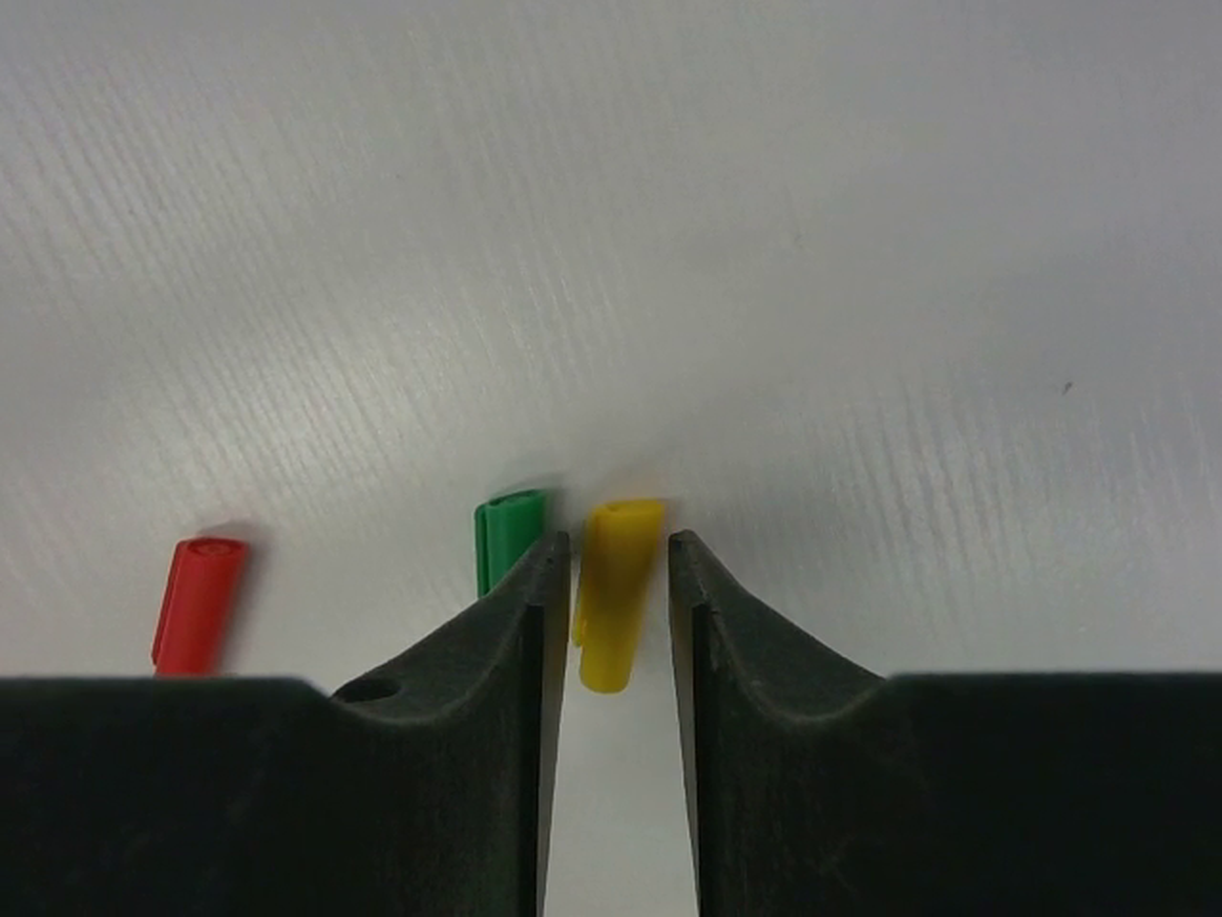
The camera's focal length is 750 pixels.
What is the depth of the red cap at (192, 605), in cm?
15.0
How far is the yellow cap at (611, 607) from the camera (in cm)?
15.9
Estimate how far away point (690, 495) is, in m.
0.153
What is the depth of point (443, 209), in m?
0.138
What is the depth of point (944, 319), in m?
0.143
